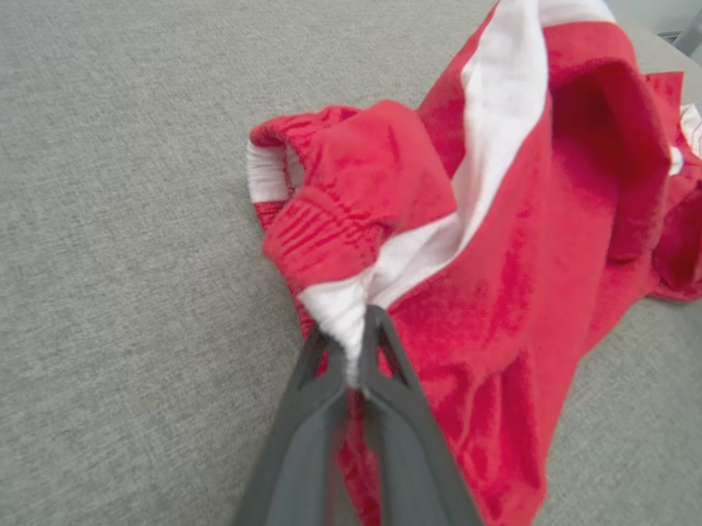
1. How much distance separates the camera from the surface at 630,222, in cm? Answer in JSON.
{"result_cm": 18}
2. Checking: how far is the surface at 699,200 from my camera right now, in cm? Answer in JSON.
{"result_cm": 19}
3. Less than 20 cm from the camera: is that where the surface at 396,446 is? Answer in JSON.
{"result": true}
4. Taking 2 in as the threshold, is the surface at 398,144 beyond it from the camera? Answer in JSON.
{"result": true}
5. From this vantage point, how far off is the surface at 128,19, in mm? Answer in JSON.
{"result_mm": 229}
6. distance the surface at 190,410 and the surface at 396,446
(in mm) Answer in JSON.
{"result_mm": 75}
